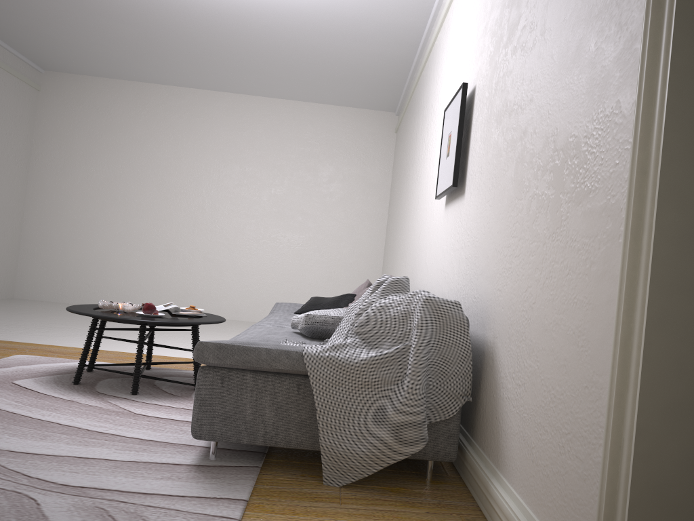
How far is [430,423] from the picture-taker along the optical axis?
2.41m

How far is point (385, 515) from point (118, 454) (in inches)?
43.2

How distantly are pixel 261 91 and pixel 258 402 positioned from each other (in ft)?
22.0

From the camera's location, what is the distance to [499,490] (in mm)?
2001

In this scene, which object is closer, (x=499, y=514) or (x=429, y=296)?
(x=499, y=514)

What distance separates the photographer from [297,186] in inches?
339

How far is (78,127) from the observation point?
27.7ft

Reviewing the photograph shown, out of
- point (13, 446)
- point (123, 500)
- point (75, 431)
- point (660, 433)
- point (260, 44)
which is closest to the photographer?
point (660, 433)

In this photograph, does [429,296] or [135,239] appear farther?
[135,239]

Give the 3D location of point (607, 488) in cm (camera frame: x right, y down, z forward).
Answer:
(50, 48, 127)

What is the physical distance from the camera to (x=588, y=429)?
4.73 feet

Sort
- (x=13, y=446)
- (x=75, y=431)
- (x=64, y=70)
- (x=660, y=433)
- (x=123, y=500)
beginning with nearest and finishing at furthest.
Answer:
(x=660, y=433), (x=123, y=500), (x=13, y=446), (x=75, y=431), (x=64, y=70)

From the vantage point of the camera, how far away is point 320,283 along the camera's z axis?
338 inches

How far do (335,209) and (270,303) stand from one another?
1636 mm

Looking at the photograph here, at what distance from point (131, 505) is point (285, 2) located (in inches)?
186

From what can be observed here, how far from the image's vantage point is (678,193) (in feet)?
4.05

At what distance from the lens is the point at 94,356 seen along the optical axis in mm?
3863

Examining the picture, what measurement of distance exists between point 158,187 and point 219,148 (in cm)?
103

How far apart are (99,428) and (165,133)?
658cm

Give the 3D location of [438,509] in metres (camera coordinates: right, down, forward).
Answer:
(0.25, 0.90, 2.18)

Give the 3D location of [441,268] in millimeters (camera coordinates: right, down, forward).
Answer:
(437, 48, 3718)

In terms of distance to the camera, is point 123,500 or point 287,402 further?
point 287,402

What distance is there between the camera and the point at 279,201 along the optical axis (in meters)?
8.59
